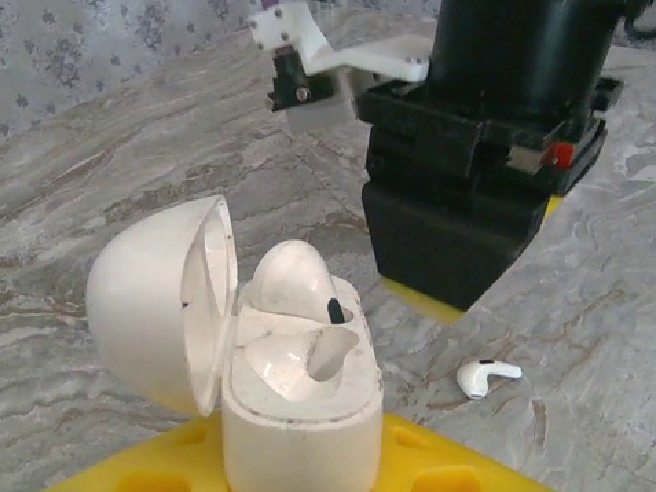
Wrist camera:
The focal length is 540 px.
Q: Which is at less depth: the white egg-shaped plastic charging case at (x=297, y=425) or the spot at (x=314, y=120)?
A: the white egg-shaped plastic charging case at (x=297, y=425)
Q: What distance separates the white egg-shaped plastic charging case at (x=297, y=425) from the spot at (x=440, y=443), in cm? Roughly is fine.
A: 3 cm
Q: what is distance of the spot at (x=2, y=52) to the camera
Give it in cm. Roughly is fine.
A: 49 cm.
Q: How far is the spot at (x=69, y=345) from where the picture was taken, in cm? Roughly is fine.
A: About 30 cm from the camera.
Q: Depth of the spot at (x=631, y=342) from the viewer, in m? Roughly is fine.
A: About 0.28 m from the camera.
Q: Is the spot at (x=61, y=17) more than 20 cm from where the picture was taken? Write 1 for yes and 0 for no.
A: 1
